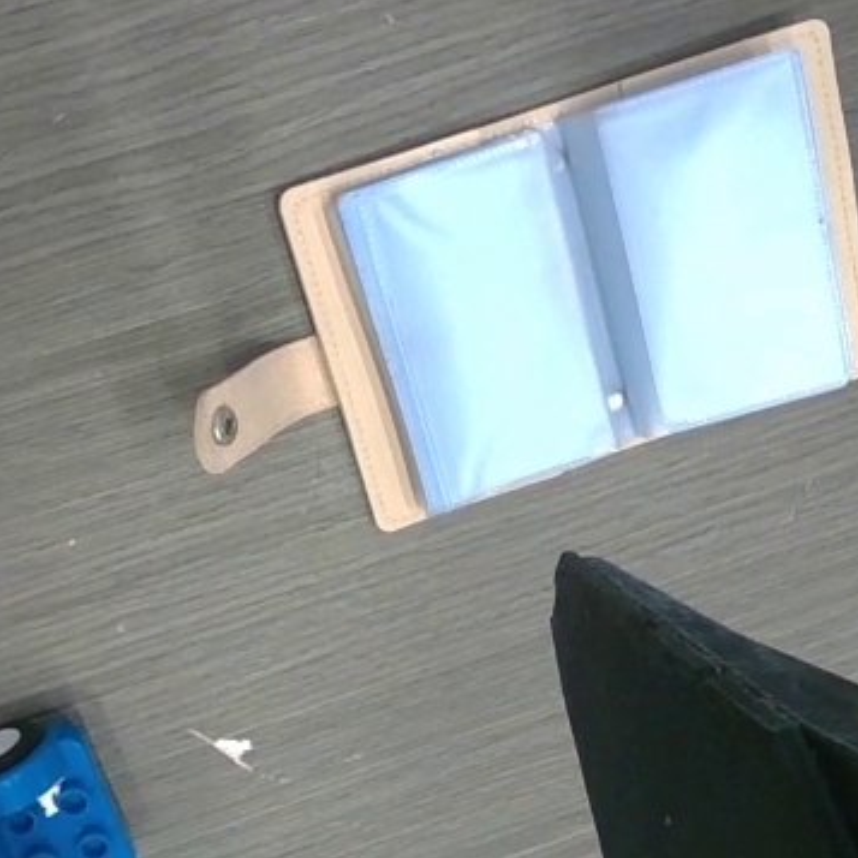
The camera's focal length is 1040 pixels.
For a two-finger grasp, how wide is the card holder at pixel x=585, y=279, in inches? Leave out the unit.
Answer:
3.9
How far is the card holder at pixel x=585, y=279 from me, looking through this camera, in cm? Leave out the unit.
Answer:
29.4
